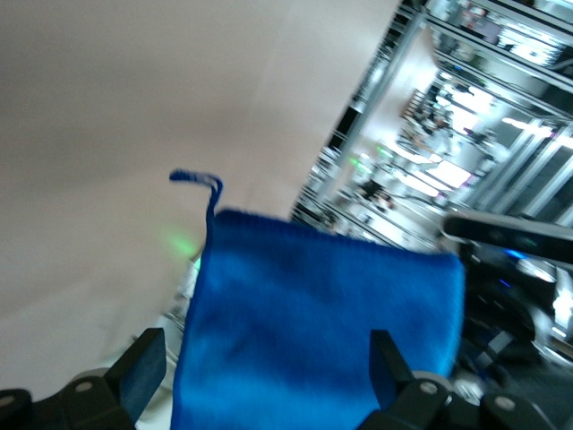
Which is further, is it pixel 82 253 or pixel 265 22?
pixel 265 22

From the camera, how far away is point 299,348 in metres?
0.178

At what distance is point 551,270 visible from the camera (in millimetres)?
268

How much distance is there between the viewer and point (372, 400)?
0.173m

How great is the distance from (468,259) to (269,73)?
611 mm

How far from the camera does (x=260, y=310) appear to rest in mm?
182

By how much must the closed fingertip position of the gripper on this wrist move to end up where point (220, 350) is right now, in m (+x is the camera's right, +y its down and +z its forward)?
(-0.024, 0.005, 0.011)

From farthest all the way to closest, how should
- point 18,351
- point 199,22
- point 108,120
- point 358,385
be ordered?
point 18,351
point 199,22
point 108,120
point 358,385

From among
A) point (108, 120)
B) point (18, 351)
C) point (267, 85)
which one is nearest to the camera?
point (108, 120)

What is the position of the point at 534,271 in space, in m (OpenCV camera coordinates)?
(0.195, 0.042, 0.273)

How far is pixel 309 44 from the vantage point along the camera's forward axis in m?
0.840

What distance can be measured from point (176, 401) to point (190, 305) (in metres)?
0.046

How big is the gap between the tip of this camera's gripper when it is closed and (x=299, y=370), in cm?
2.3

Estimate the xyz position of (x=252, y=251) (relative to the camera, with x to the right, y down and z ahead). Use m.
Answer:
(-0.020, 0.018, 0.189)

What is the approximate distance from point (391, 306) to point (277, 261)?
6.6 cm

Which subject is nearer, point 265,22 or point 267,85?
point 265,22

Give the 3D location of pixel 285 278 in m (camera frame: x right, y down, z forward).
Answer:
(-0.002, 0.032, 0.188)

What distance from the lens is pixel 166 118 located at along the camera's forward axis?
1.809 feet

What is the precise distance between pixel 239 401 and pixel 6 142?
37.4 cm

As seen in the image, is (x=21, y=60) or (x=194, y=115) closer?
(x=21, y=60)

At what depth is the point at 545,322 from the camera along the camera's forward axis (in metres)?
0.263

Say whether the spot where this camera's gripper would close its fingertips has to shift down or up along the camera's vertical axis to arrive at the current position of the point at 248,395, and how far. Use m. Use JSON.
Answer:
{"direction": "down", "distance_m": 0.025}

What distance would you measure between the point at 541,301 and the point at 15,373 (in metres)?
0.754

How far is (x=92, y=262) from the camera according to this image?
0.591m

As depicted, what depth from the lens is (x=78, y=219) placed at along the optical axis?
0.509m

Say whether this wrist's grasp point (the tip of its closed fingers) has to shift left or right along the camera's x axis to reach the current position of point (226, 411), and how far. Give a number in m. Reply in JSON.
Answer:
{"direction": "left", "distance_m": 0.020}

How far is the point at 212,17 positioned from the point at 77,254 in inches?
16.64
